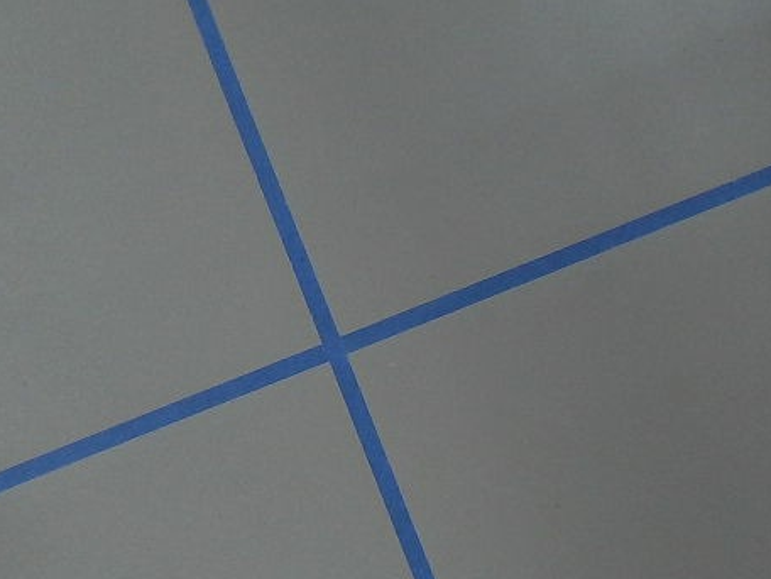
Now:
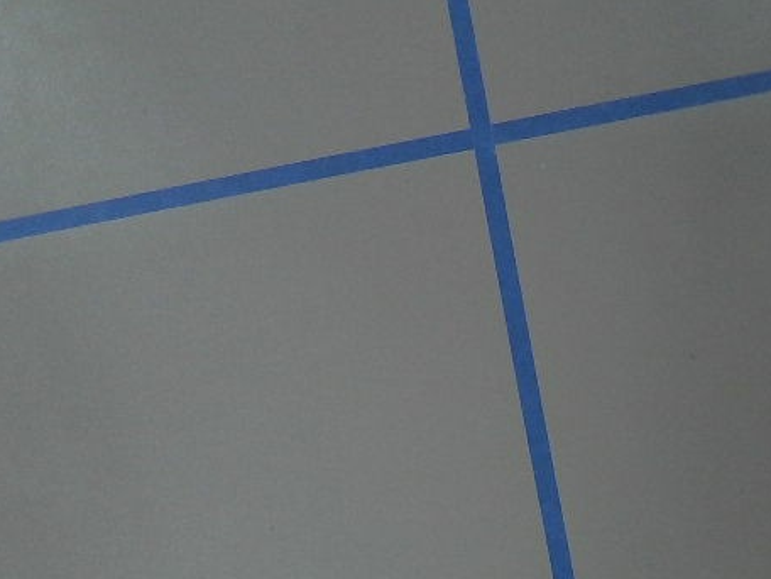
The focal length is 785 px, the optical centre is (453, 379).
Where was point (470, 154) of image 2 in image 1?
[326, 367]
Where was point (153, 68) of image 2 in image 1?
[24, 342]
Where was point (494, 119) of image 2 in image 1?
[342, 331]
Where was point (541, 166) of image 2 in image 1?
[393, 365]
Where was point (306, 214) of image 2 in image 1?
[188, 447]
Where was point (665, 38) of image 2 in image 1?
[478, 234]
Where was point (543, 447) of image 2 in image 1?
out of view
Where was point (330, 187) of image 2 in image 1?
[206, 418]
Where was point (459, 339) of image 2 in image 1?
[348, 534]
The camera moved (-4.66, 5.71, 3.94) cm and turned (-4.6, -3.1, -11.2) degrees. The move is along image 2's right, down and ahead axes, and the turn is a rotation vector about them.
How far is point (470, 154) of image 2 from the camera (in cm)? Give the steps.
Same point in image 1: (326, 367)
Lens distortion: small
With the camera's turn undone = (326, 367) rotated by (4.6, 3.1, 11.2) degrees = (379, 284)
Disparity in y = 284 - 154 = 130 px
Pixels from centre = 284 - 379 = -95 px
Depth = (focal length * move down - pixels from centre * move ahead) / disparity = (785 * 5.71 - (-95) * 3.94) / 130 = (4482.35 - (-374.3)) / 130 = 4856.65 / 130 = 37.4 cm
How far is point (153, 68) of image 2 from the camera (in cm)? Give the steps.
Same point in image 1: (24, 342)
Lens distortion: small
With the camera's turn undone = (24, 342) rotated by (4.6, 3.1, 11.2) degrees = (94, 203)
Disparity in y = 203 - 68 = 135 px
Pixels from centre = 203 - 379 = -176 px
Depth = (focal length * move down - pixels from centre * move ahead) / disparity = (785 * 5.71 - (-176) * 3.94) / 135 = (4482.35 - (-693.44)) / 135 = 5175.79 / 135 = 38.3 cm
